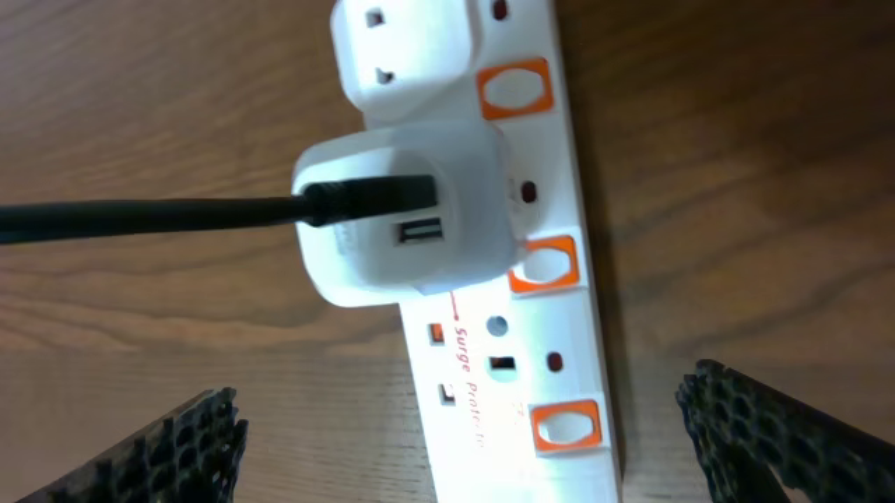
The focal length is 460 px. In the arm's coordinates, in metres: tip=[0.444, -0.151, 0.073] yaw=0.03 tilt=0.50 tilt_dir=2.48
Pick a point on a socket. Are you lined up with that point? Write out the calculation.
Socket: pixel (476, 391)
Spot straight below the gripper: (512, 337)
Gap right in the picture ~ -0.013 m
Gap up in the picture ~ -0.021 m
Picture right, in the arm's axes = (cos(yaw), sin(yaw)) = (cos(0.03), sin(0.03)) = (1.000, 0.030)
Picture up, in the arm's axes = (-sin(yaw), cos(yaw)) = (-0.030, 1.000)
Move = gap right * picture right + gap up * picture up = -0.013 * (1.000, 0.030) + (-0.021) * (-0.030, 1.000) = (-0.012, -0.021) m
Goal = tip + move = (0.444, -0.151) + (-0.012, -0.021) = (0.432, -0.172) m
Length of the move = sqrt((-0.012)**2 + (-0.021)**2) = 0.024 m
Lined up (within 0.02 m)? 0.024 >= 0.02, so no
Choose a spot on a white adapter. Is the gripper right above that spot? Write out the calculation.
White adapter: pixel (478, 210)
Spot straight below the gripper: (512, 337)
Gap right in the picture ~ -0.002 m
Gap up in the picture ~ 0.042 m
Picture right, in the arm's axes = (cos(yaw), sin(yaw)) = (cos(0.03), sin(0.03)) = (1.000, 0.030)
Picture up, in the arm's axes = (-sin(yaw), cos(yaw)) = (-0.030, 1.000)
Move = gap right * picture right + gap up * picture up = -0.002 * (1.000, 0.030) + 0.042 * (-0.030, 1.000) = (-0.003, 0.042) m
Goal = tip + move = (0.444, -0.151) + (-0.003, 0.042) = (0.441, -0.109) m
Length of the move = sqrt((-0.003)**2 + 0.042**2) = 0.042 m
Lined up (within 0.02 m)? 0.042 >= 0.02, so no
